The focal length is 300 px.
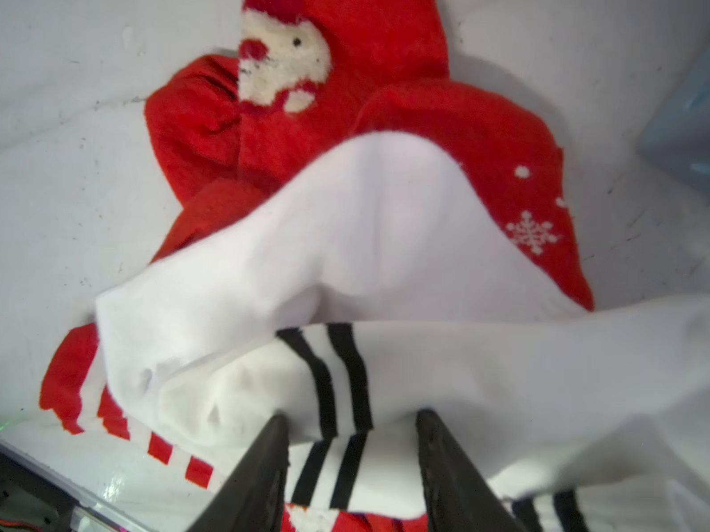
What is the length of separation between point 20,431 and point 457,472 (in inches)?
12.70

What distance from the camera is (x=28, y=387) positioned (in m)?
0.212

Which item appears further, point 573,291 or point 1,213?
point 1,213

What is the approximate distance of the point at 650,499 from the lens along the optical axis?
8.2 cm

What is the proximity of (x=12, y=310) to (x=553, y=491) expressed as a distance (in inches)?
12.54

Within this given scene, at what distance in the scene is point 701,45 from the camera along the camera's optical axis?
11.2 centimetres

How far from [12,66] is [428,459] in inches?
11.02

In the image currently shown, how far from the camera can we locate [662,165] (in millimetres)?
116

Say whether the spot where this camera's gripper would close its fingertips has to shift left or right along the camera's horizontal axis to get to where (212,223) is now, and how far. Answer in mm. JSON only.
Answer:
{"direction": "left", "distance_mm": 52}

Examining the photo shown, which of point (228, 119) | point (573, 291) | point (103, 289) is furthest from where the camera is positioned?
point (103, 289)

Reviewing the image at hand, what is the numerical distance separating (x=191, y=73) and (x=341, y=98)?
7.6 cm

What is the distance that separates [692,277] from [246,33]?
0.678ft

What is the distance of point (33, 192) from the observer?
7.07 inches

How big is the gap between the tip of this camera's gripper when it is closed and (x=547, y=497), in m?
0.069

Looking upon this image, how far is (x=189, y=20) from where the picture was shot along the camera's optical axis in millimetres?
144

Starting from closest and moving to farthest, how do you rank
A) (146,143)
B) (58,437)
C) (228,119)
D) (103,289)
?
(228,119), (146,143), (103,289), (58,437)

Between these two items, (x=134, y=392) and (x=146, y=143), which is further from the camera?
(x=146, y=143)

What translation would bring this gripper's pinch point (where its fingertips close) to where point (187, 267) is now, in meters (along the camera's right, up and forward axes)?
(-0.057, 0.048, 0.006)

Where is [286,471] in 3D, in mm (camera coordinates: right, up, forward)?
(-21, -59, 93)

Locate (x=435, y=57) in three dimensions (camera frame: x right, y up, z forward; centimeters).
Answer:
(3.2, 7.6, 11.6)

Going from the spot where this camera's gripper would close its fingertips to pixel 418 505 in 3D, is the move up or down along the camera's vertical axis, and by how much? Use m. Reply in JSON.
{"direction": "down", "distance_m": 0.021}

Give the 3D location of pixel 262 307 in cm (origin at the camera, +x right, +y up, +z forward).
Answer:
(-3.0, -1.3, 9.8)

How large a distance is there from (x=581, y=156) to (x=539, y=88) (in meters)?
0.032

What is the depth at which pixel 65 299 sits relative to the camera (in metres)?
0.191

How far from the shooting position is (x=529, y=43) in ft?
0.399

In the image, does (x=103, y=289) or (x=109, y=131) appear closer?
(x=109, y=131)

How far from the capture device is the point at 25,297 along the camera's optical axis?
197 millimetres
